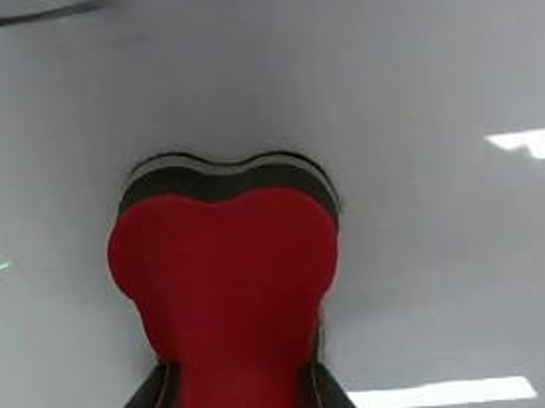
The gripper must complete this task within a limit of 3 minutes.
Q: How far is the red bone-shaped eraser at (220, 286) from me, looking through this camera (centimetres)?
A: 13.6 centimeters.
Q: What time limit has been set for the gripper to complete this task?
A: 3 minutes
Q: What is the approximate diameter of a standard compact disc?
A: About 12 centimetres
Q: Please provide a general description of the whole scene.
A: A bone-shaped object with a bright face and darker layered sides rests against a smooth, pale grey surface, with dark gripper parts on either side of its lower end. Bright reflections appear on the right and along the bottom, and part of a dark, thin item is visible at the upper left.
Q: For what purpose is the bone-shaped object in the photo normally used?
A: Wiping away marker writing
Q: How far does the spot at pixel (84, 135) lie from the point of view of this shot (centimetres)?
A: 14.1 centimeters.
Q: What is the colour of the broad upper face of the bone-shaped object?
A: The broad upper face is red.
